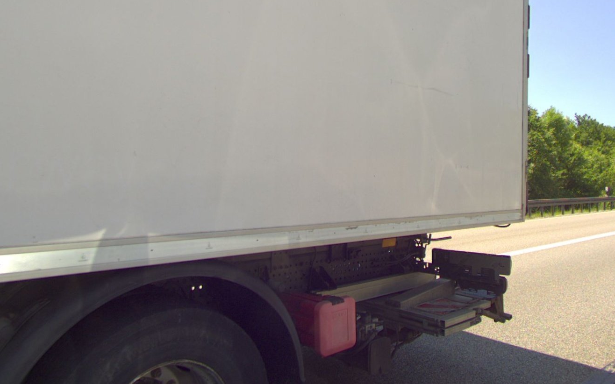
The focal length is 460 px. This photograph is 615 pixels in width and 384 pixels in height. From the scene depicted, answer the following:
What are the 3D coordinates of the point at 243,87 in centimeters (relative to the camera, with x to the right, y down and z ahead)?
(-25, -40, 185)

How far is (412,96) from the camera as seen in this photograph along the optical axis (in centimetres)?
273

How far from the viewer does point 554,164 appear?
3938cm

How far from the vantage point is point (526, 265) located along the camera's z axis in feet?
28.0

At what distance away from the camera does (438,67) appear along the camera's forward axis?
292cm

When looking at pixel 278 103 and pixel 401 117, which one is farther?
pixel 401 117

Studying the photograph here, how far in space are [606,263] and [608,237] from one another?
4.83 meters

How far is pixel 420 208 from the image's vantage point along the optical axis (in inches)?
111

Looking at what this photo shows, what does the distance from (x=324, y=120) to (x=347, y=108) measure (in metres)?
0.21

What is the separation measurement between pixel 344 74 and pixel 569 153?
47.0 metres

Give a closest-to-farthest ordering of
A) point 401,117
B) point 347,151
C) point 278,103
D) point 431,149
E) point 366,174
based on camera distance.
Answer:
point 278,103
point 347,151
point 366,174
point 401,117
point 431,149

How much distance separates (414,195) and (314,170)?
0.91 m

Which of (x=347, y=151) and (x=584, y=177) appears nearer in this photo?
(x=347, y=151)

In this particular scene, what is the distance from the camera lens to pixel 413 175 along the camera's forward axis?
277 centimetres

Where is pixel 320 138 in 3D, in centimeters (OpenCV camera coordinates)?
(6, -25, 224)

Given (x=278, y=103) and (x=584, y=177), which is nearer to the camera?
(x=278, y=103)

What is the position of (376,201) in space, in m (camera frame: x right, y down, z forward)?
(0.38, 0.05, 2.54)

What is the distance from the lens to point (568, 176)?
41699mm

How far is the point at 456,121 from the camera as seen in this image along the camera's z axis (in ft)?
9.98

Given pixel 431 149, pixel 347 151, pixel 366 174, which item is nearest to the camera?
pixel 347 151

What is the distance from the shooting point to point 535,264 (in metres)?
8.56

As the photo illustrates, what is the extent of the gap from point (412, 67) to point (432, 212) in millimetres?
847

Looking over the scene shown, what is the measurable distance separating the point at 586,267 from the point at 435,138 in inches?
275
